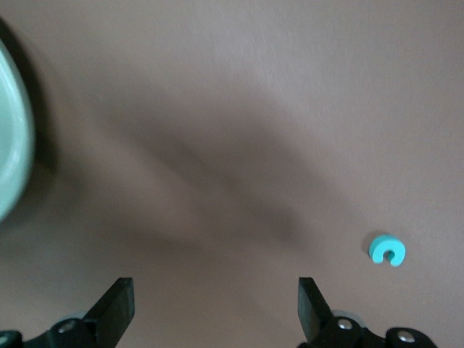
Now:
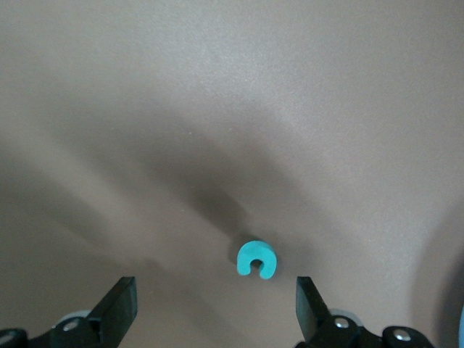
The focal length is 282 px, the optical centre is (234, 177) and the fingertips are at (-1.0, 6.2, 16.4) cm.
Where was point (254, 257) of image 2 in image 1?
[386, 248]
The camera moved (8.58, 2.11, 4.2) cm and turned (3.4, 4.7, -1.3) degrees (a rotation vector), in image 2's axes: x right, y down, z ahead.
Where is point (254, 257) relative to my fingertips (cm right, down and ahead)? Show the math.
In image 1: (386, 248)
Lens distortion: small
With the camera's turn undone = (386, 248) rotated by (-3.4, -4.7, 1.3) degrees = (358, 266)
Parallax in x = 358 - 254 = 104 px
Pixels from centre = 358 - 234 = 124 px
Depth = (focal length * move right - pixels from centre * move ahead) / parallax = (282 * 8.58 - 124 * 4.2) / 104 = (2419.56 - 520.8) / 104 = 1898.76 / 104 = 18.3 cm
Right of the camera = (x - centre x) * depth / focal length = (254 - 234) * 18.3 / 282 = 1.3 cm
Down from the camera = (y - centre y) * depth / focal length = (257 - 177) * 18.3 / 282 = 5.2 cm
From the fingertips = (right, down, depth) - fingertips = (1.3, 5.2, 18.3) - (-1.0, 6.2, 16.4) = (2.3, -1.0, 1.9) cm
If I closed now, would that point be between the fingertips? no
